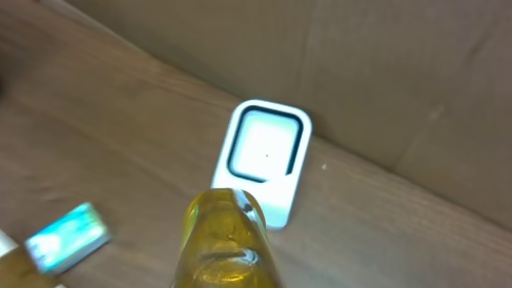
- Estimate the pale green packet's real width, not how big it looks in the image. (Unit: metres) A rough figure will do.
= 0.05
- Depth of the pale green packet from the viewer? (Unit: metres) A rough figure will do.
= 0.38
